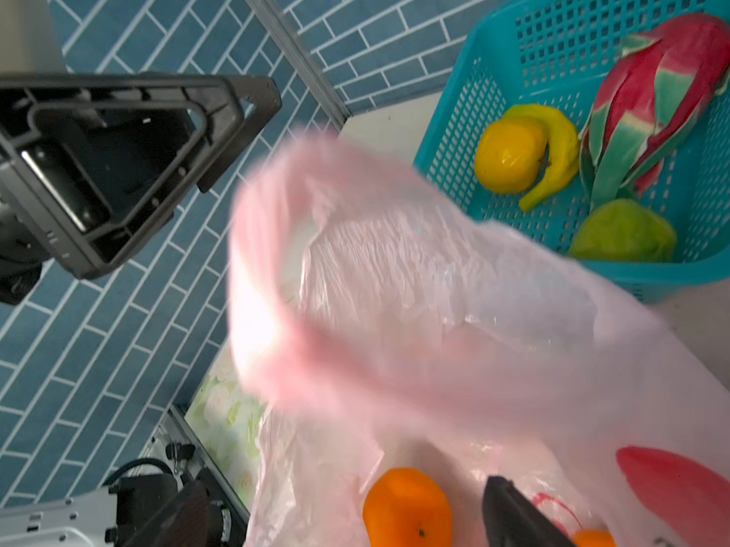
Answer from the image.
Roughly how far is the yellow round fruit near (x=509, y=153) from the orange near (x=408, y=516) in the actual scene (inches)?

13.4in

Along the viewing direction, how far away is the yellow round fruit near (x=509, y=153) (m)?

0.343m

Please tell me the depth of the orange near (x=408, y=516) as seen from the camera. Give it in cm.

26.9cm

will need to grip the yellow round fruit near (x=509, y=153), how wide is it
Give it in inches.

2.6in

